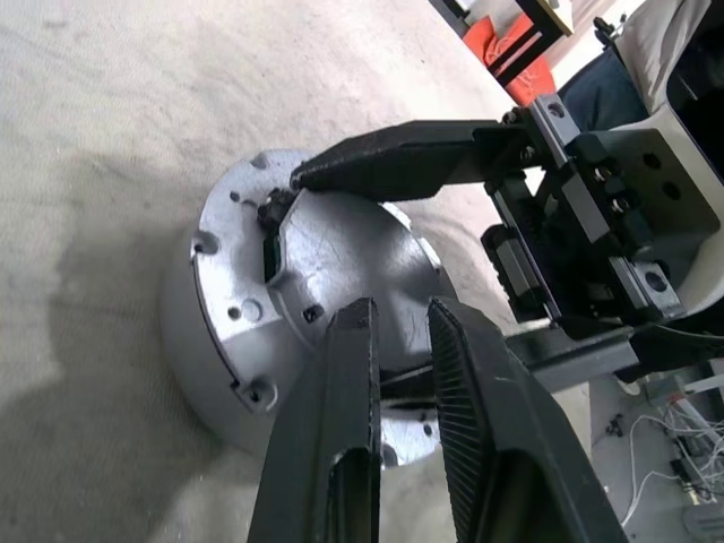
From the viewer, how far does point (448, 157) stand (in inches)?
5.29

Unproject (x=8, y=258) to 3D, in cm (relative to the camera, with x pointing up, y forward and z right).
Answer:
(0.3, 9.6, -7.7)

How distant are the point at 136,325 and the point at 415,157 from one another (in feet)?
0.28

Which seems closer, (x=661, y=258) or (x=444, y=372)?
(x=444, y=372)

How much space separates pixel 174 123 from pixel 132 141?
0.02 m

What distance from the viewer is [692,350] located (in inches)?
5.17

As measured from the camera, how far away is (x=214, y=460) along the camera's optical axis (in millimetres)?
102

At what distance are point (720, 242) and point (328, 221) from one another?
0.346ft

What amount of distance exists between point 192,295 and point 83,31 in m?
0.11

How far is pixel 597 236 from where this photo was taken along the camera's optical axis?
0.12 metres

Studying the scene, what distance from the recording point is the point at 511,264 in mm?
151

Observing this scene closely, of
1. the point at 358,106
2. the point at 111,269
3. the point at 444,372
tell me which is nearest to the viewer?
the point at 444,372

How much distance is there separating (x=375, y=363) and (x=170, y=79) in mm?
134

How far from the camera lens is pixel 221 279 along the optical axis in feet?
0.31

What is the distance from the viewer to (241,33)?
19.2 centimetres

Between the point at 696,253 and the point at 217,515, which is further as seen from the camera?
the point at 696,253

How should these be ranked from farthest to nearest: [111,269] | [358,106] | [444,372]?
[358,106], [111,269], [444,372]

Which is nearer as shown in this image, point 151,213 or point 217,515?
point 217,515

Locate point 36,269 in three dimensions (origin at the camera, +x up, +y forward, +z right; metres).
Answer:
(0.001, 0.099, -0.073)

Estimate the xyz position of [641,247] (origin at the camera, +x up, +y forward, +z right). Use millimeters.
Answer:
(7, 112, 72)

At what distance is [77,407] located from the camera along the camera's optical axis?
9.0 centimetres

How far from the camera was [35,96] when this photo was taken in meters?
0.12

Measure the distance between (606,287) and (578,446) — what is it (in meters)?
0.08
